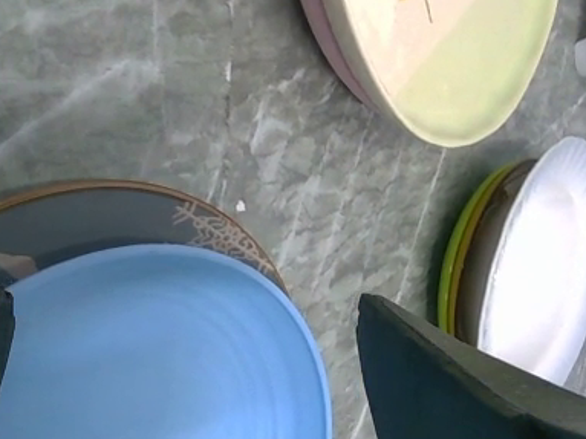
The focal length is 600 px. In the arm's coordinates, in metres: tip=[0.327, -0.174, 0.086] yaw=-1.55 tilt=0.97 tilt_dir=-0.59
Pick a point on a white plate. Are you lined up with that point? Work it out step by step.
White plate: at (543, 276)
Spot straight below the gripper: (100, 276)
Gap right in the picture ≈ 0.340 m
Gap up in the picture ≈ -0.043 m
Picture right, in the arm's axes = (cos(yaw), sin(yaw)) = (cos(-1.55), sin(-1.55)) = (0.021, -1.000)
Picture up, in the arm's axes = (-sin(yaw), cos(yaw)) = (1.000, 0.021)
Move = gap right × picture right + gap up × picture up = 0.340 × (0.021, -1.000) + (-0.043) × (1.000, 0.021) = (-0.036, -0.341) m
New position = tip + move = (0.327, -0.174) + (-0.036, -0.341) = (0.291, -0.515) m
Distance to move = √((-0.036)² + (-0.341)²) = 0.343 m
Lined up (within 0.02 m)? 0.343 ≥ 0.02, so no
